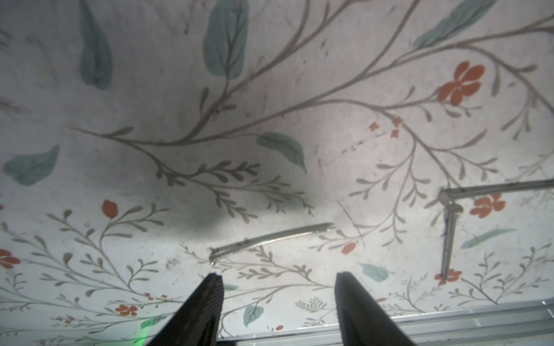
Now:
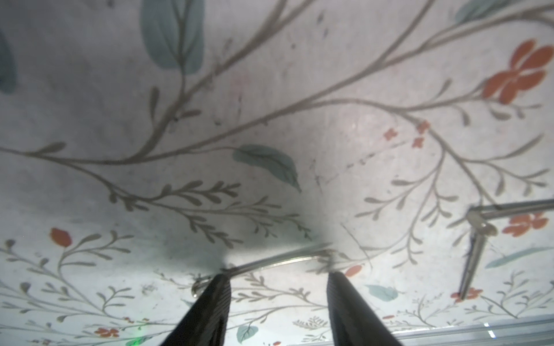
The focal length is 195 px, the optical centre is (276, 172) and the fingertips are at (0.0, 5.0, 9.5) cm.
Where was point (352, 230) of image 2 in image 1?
[347, 208]
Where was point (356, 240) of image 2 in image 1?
[350, 218]
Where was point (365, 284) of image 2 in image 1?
[359, 262]
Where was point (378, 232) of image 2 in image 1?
[369, 210]
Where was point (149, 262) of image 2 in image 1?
[177, 235]
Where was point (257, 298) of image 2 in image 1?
[265, 275]
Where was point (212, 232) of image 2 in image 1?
[233, 207]
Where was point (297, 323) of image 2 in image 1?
[299, 304]
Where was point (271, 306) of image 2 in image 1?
[276, 284]
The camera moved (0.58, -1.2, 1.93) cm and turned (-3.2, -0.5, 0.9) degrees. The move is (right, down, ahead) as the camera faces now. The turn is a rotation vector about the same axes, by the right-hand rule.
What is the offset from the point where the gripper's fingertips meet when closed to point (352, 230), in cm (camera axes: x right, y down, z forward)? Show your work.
Match in image 1: (347, 208)
Lens distortion: small
Without the rotation = (347, 208) rotated by (3.2, 0.5, -0.9) degrees = (349, 196)
Parallax in y = 196 - 230 = -34 px
Pixels from centre = 196 - 172 = 24 px
Depth = (focal length * move down - pixels from centre * move ahead) / parallax = (195 * (-1.2) - 24 * 1.93) / (-34) = (-234 - 46.32) / (-34) = -280.32 / (-34) = 8.2 cm
Right of the camera: about 3.2 cm
Down from the camera: about 2.3 cm
Offset = (right, down, depth) - fingertips = (3.2, 2.3, 8.2) - (0.0, 5.0, 9.5) = (3.2, -2.7, -1.3) cm
Between the fingers? no
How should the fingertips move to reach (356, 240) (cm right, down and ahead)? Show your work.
Match in image 1: (350, 218)
Lens distortion: small
Without the rotation = (350, 218) rotated by (3.2, 0.5, -0.9) degrees = (352, 206)
Parallax in y = 206 - 240 = -34 px
Pixels from centre = 206 - 172 = 34 px
Depth = (focal length * move down - pixels from centre * move ahead) / parallax = (195 * (-1.2) - 34 * 1.93) / (-34) = (-234 - 65.62) / (-34) = -299.62 / (-34) = 8.8 cm
Right of the camera: about 3.6 cm
Down from the camera: about 2.9 cm
Offset = (right, down, depth) - fingertips = (3.6, 2.9, 8.8) - (0.0, 5.0, 9.5) = (3.6, -2.1, -0.7) cm
Between the fingers? no
